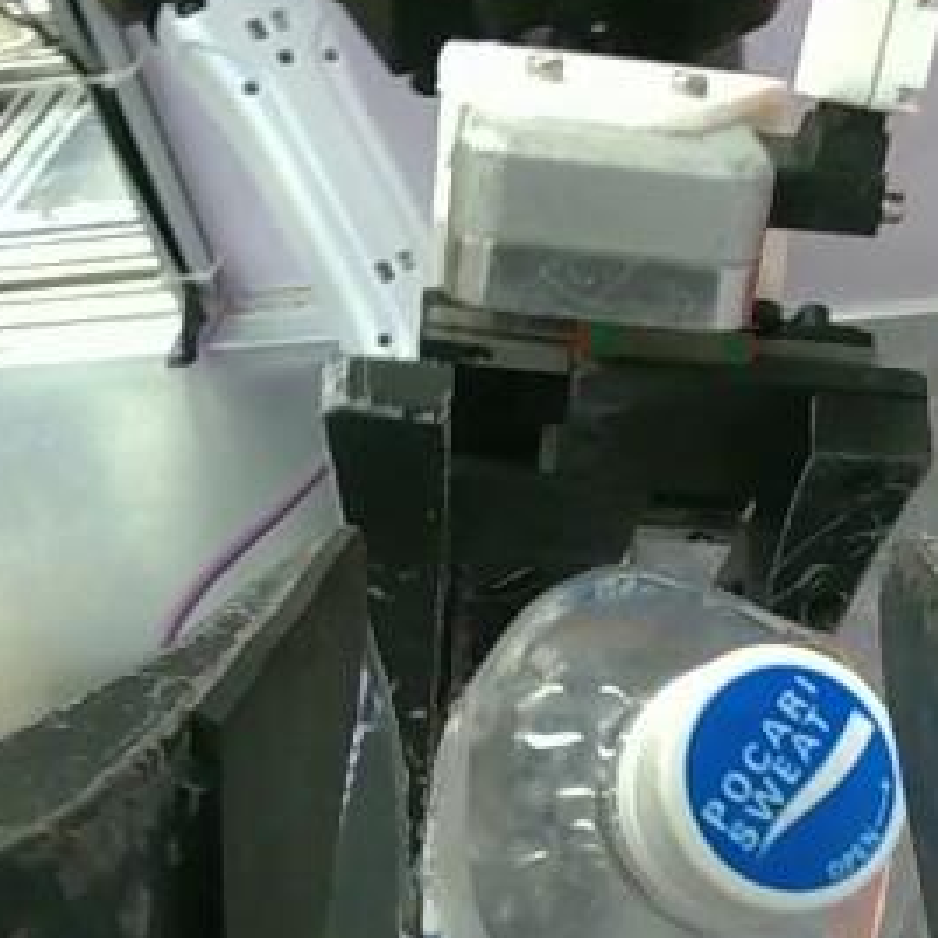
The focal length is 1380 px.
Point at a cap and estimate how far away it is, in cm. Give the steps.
Location: (761, 789)
Endpoints: (737, 652), (775, 915)
Span in pixels = √((775 - 737)² + (915 - 652)²) = 266 px
Actual span ≈ 2.9 cm
Depth = focal length · actual span / span in pixels = 1380 · 2.9 / 266 = 15.0 cm
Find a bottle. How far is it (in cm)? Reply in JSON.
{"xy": [659, 876], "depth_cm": 15.7}
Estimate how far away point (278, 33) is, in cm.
52.3
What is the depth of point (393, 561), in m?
0.243
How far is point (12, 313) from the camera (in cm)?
94.4
